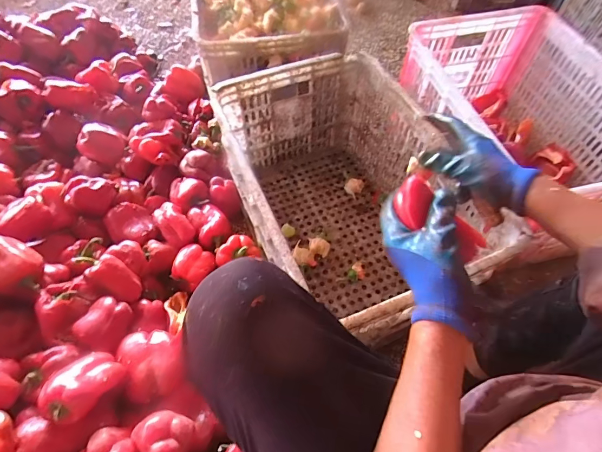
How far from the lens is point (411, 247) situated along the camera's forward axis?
1.136 ft

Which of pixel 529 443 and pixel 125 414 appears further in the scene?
pixel 125 414

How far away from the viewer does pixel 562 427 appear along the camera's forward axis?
0.273 metres

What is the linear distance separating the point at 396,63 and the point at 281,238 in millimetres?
972

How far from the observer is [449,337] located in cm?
30.5

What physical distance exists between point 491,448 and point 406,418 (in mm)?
61

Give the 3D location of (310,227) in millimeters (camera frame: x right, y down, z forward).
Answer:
(22, 4, 838)

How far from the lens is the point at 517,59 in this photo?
0.917 metres

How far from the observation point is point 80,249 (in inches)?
28.06

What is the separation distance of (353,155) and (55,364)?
2.509ft

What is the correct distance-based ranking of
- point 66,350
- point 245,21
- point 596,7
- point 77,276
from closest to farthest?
point 66,350 → point 77,276 → point 245,21 → point 596,7

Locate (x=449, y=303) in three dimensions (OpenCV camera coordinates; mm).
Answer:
(130, 68, 313)

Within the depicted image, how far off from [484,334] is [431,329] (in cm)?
38.4

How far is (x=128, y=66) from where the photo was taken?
3.468 feet

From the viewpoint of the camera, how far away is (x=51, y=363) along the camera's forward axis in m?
0.539

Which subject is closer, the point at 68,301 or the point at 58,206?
the point at 68,301

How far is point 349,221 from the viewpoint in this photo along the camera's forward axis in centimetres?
84.7

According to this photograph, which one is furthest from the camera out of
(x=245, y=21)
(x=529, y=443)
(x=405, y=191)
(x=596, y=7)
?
(x=596, y=7)

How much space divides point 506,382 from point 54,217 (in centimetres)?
81.6

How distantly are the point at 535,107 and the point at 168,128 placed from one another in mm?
917

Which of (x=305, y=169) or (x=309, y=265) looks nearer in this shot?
(x=309, y=265)

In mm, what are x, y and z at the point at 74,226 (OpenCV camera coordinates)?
(-478, 1, 756)

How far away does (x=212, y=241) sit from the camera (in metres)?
0.766
